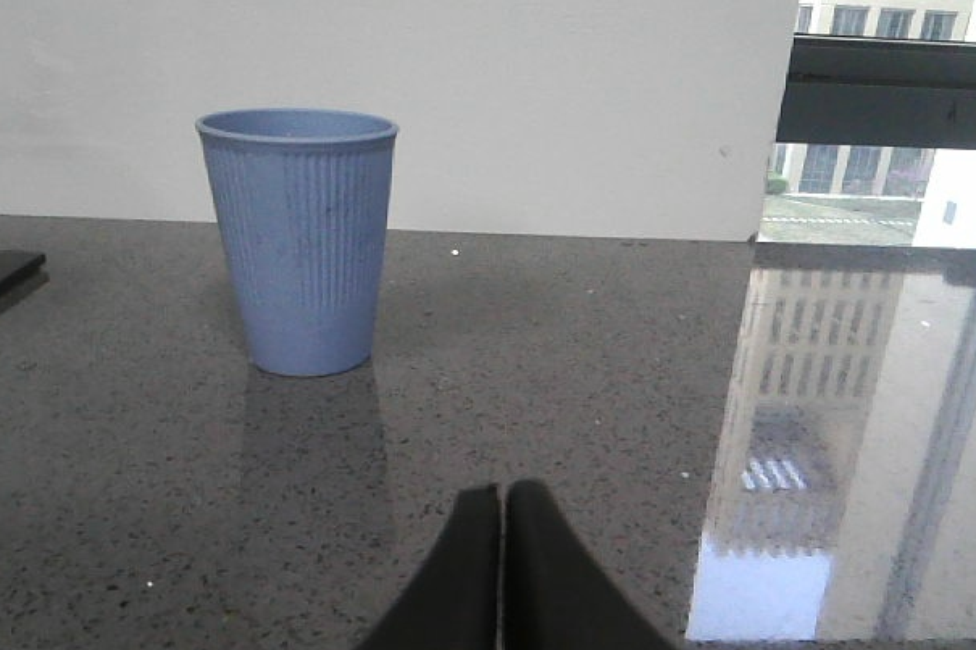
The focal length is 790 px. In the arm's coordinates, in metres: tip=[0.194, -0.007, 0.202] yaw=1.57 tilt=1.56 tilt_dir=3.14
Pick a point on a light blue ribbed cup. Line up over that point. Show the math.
Light blue ribbed cup: at (300, 241)
Spot straight below the gripper: below the picture
Offset right in the picture ≈ -0.080 m
Offset up in the picture ≈ 0.210 m
Picture right, in the arm's axes = (cos(yaw), sin(yaw)) = (cos(1.57), sin(1.57)) = (0.001, 1.000)
Picture up, in the arm's axes = (-sin(yaw), cos(yaw)) = (-1.000, 0.001)
Move = offset right × picture right + offset up × picture up = -0.080 × (0.001, 1.000) + 0.210 × (-1.000, 0.001) = (-0.210, -0.080) m
New position = tip + move = (0.194, -0.007) + (-0.210, -0.080) = (-0.016, -0.087) m
Length of the move = √((-0.210)² + (-0.080)²) = 0.225 m
Already lined up (within 0.02 m)? 0.225 ≥ 0.02, so no
